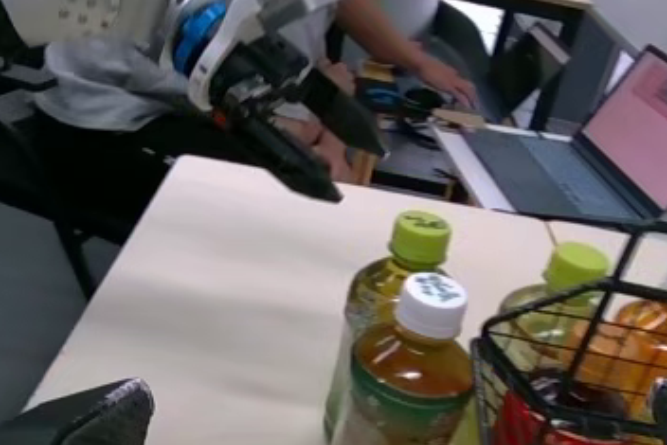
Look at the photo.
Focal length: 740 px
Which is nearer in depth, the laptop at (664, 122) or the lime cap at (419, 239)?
the lime cap
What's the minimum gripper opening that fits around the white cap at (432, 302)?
around 27 mm
